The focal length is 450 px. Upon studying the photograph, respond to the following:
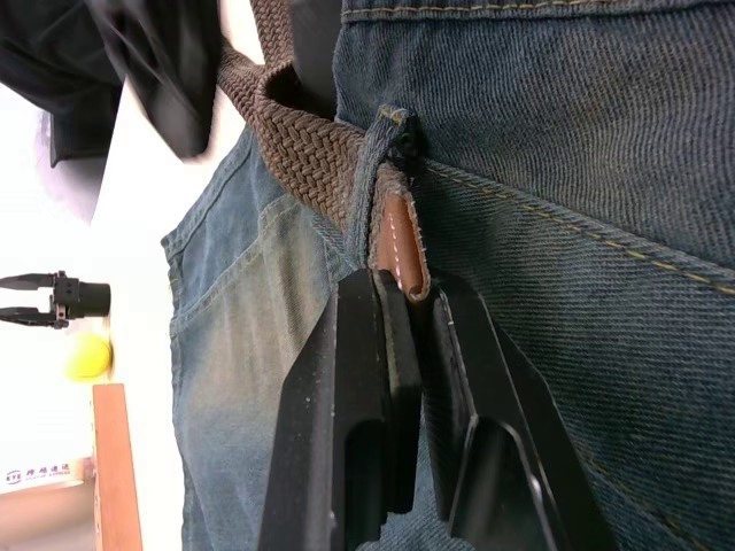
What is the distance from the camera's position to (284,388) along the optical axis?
0.065 m

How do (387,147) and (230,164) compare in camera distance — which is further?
(230,164)

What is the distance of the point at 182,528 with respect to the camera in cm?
32.1

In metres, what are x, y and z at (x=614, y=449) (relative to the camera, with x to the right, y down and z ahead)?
(0.046, 0.032, 0.081)

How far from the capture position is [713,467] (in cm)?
7.0

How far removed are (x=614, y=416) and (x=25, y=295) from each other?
725mm

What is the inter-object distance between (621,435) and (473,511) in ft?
0.117

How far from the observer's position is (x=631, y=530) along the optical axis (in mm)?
80

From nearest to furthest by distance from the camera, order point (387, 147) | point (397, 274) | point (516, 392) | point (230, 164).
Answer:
point (516, 392)
point (397, 274)
point (387, 147)
point (230, 164)

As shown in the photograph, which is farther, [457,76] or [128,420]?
[128,420]

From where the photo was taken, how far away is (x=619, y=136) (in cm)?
8.0

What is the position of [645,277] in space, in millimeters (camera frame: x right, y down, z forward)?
(49, 1, 78)

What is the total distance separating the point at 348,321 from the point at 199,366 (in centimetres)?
27.3

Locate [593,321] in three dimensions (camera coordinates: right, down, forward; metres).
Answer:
(0.043, 0.009, 0.085)

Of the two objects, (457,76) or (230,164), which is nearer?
(457,76)

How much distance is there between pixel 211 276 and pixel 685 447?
0.908 ft

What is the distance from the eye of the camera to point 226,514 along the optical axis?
0.861ft

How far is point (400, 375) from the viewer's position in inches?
2.52

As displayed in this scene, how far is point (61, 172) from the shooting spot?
0.861 meters

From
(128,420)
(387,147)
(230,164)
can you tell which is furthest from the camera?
(128,420)

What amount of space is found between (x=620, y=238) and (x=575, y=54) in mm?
35

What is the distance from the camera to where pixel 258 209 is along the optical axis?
24.5cm

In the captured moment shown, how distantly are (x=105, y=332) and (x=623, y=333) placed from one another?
2.326 feet
